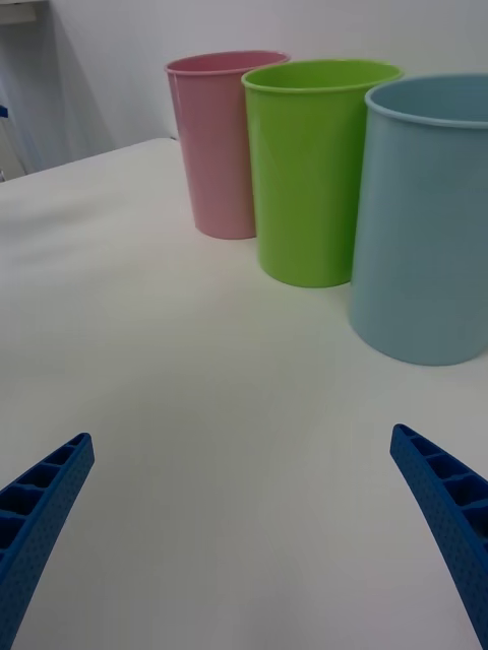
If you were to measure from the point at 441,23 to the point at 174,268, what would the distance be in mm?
429

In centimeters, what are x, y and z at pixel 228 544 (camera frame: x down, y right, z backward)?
(15.3, -0.8, -27.9)

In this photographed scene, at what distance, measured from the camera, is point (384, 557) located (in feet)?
0.873

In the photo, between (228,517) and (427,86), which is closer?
(228,517)

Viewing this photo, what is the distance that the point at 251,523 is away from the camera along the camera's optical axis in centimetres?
28.9

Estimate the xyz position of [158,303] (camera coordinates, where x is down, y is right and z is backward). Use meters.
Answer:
(-0.031, -0.102, -0.499)

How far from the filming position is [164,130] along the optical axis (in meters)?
1.055

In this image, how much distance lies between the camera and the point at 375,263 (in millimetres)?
364

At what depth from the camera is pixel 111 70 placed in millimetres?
1127

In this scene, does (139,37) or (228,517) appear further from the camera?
(139,37)

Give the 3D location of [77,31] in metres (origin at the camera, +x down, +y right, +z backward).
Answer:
(-0.885, -0.484, -1.178)

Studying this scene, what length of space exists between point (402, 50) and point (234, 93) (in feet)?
0.729

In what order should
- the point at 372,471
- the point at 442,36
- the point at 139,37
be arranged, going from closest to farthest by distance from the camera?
the point at 372,471 → the point at 442,36 → the point at 139,37

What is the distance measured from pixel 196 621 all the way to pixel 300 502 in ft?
0.339

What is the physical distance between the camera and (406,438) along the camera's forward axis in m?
0.133

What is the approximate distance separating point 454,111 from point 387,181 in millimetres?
130

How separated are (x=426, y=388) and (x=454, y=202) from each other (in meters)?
0.171

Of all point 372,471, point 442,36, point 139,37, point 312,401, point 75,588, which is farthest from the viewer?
point 139,37

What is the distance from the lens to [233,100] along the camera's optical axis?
18.79 inches

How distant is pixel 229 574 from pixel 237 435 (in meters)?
0.109

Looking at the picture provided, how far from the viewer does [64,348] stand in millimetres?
447

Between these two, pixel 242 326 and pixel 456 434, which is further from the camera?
pixel 242 326

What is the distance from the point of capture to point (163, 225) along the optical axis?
66.0 centimetres
